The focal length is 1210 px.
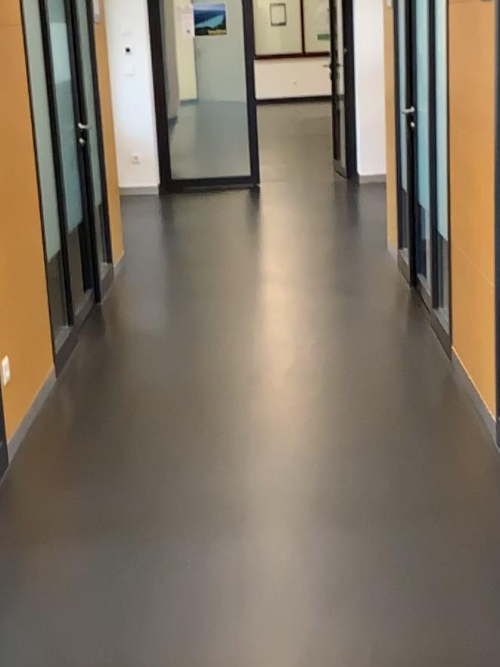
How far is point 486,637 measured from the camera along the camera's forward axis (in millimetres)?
3059

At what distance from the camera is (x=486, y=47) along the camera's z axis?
4290 mm

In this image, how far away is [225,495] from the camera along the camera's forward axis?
13.3 ft

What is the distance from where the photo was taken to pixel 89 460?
4.44 m

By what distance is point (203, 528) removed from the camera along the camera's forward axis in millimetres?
3786

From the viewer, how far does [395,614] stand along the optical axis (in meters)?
3.19
